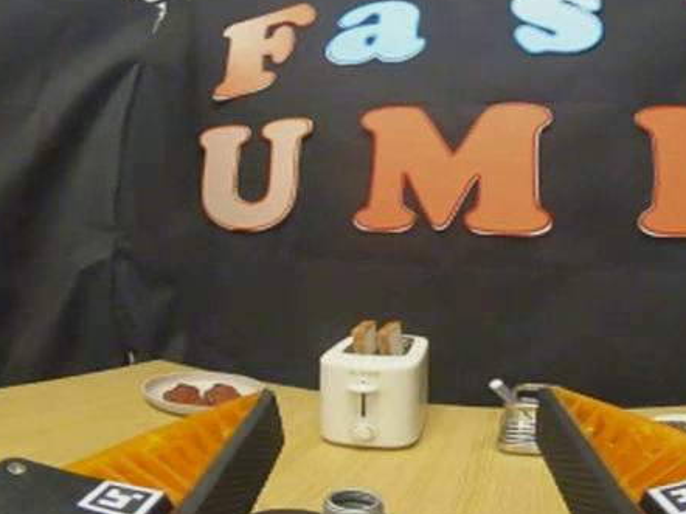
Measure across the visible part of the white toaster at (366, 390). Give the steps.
Physical size ≈ 14.7 cm
Endpoints: (320, 390), (427, 390)
Size in pixels = 427 − 320 = 107 px
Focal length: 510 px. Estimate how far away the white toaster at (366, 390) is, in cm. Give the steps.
Depth = focal length × physical size ÷ size in pixels = 510 × 14.7 ÷ 107 = 70.1 cm
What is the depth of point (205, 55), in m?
1.214
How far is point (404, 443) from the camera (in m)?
0.652
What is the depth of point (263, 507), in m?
0.460
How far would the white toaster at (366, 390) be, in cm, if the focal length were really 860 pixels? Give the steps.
Depth = focal length × physical size ÷ size in pixels = 860 × 14.7 ÷ 107 = 118.1 cm
